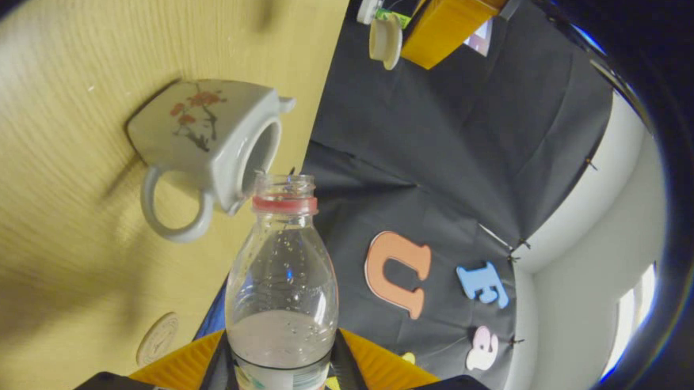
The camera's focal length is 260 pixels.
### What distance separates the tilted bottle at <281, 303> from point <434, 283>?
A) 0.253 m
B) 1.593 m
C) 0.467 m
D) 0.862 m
D)

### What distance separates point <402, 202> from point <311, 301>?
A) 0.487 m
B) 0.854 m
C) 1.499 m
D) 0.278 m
B)

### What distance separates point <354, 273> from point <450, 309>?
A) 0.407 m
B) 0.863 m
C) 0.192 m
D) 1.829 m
A)

